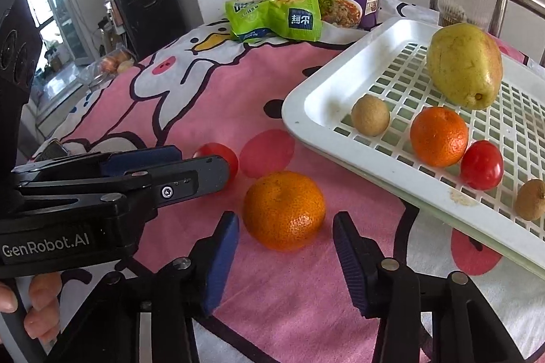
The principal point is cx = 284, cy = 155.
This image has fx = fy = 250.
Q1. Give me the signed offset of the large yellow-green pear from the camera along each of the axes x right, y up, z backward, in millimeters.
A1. [129, 70, -129]

